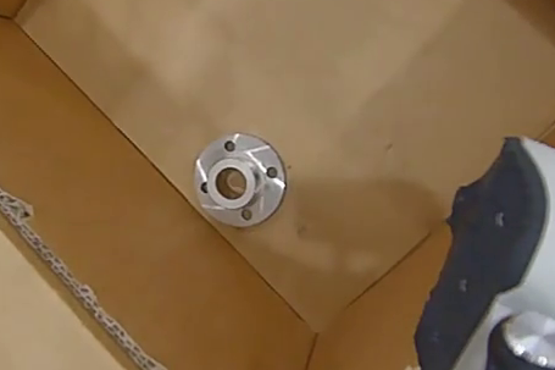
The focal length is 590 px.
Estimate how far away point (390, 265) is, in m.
0.331
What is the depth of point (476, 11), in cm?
30.5
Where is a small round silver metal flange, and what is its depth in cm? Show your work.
Position in the image: (236, 180)
Edges: (240, 133), (240, 228)
Span in pixels = 228 - 133 = 95 px
Physical span ≈ 5.7 cm
Distance from the camera = focal length · physical span / span in pixels = 590 · 5.7 / 95 = 35.4 cm
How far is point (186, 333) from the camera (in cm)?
25.2
